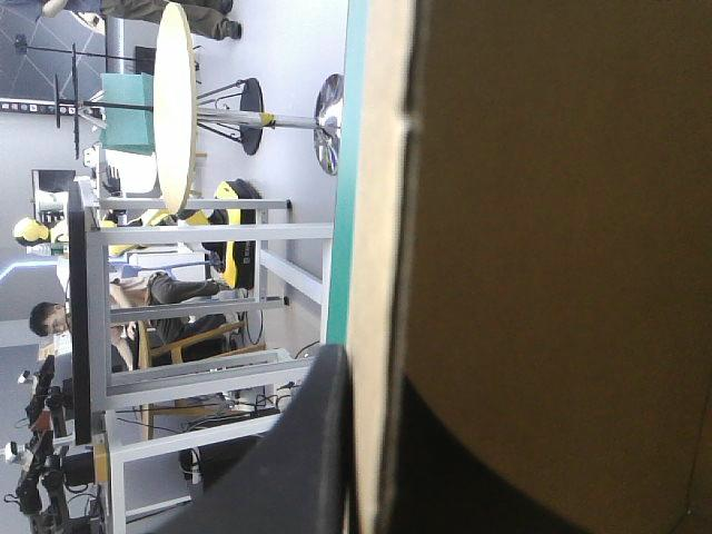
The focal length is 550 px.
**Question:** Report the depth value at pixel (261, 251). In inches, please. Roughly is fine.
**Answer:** ~110 inches

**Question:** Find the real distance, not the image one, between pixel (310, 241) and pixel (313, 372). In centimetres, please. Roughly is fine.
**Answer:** ~235 centimetres

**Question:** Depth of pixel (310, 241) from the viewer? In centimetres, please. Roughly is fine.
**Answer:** ~244 centimetres

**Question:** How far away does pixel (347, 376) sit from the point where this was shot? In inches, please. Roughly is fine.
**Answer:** ~4 inches

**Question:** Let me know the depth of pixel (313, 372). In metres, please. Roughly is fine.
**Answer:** ~0.10 metres

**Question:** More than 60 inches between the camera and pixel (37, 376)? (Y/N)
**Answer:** Y

